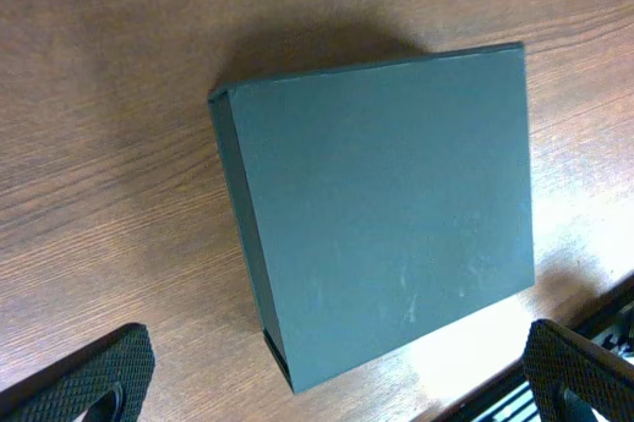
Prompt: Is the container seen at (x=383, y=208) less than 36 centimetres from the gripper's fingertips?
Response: yes

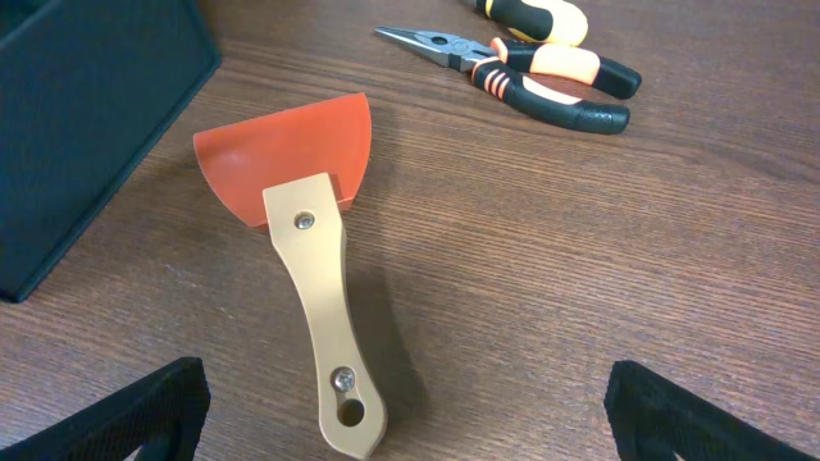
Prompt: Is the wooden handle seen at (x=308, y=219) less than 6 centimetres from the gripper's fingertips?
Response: no

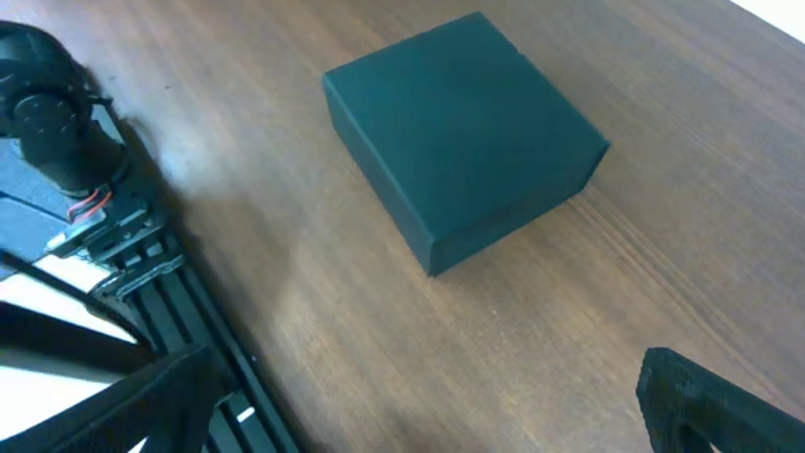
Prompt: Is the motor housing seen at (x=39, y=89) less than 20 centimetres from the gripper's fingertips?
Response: no

